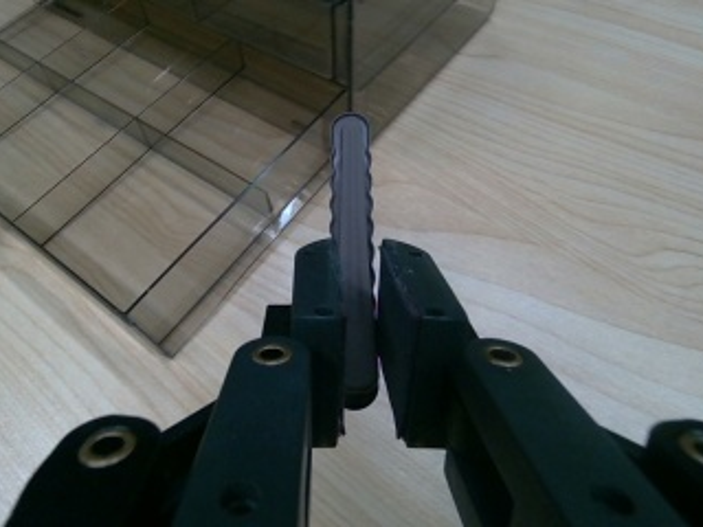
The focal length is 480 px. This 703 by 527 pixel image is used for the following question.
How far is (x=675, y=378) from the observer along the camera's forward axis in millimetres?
158

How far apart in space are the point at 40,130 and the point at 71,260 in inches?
3.29

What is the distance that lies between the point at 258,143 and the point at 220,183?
2.7cm

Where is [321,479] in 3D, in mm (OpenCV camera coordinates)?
(-9, 65, 142)

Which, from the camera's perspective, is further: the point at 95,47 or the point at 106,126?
the point at 95,47

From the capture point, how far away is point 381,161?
0.206 meters

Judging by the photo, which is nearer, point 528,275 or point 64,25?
point 528,275

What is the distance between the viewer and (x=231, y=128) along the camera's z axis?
0.715 feet

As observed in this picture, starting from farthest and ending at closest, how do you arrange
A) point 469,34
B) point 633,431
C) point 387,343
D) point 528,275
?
point 469,34, point 528,275, point 633,431, point 387,343

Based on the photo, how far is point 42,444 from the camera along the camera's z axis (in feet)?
0.481

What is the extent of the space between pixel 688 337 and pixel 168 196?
0.199 metres

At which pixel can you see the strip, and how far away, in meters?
(352, 198), 0.111 meters

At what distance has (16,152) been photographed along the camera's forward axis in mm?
213

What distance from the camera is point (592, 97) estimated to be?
22.5 cm

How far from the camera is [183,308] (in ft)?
0.555

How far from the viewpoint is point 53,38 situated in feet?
0.849

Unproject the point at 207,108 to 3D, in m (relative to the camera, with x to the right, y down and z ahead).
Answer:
(-0.069, -0.074, 0.225)

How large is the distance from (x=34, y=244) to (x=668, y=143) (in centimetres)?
26.8
